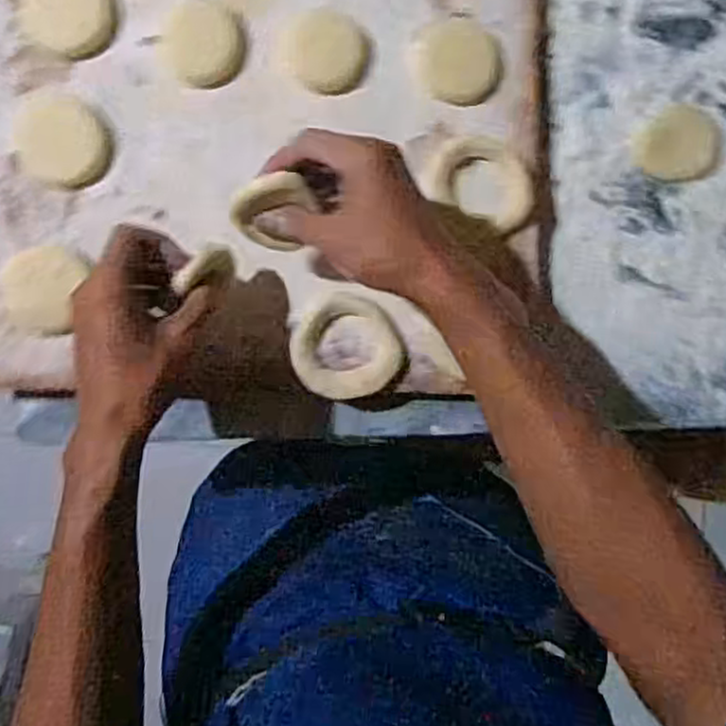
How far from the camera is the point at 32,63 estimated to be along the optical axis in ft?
1.634

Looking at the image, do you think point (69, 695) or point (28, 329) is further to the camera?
point (28, 329)

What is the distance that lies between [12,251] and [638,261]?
0.462 meters

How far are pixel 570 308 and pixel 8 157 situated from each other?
0.426 metres

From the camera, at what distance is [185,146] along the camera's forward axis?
0.512 meters

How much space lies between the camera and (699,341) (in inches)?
21.72

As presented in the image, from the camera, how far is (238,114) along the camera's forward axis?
1.687ft

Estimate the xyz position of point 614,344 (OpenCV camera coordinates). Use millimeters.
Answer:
(191, -15, 551)

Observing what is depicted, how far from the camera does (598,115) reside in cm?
54.8

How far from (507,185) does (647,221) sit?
0.119 metres

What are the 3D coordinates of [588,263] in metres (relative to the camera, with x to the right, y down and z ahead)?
(0.171, -0.076, 0.551)

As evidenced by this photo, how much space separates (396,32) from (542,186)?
0.510 feet

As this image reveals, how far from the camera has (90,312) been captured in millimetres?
415

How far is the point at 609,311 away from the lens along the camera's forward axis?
55.0 centimetres

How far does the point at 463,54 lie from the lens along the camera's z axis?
0.519 meters

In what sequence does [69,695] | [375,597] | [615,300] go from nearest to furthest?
1. [69,695]
2. [375,597]
3. [615,300]

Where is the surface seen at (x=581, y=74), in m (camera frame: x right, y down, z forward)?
(0.166, -0.220, 0.547)

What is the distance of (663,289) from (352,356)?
0.796 feet

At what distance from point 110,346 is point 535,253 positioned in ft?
0.999

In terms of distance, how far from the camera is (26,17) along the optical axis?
500 millimetres

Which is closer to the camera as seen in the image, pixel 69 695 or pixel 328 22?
pixel 69 695

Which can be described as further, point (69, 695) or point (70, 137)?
point (70, 137)

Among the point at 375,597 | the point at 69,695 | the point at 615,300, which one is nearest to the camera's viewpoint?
the point at 69,695
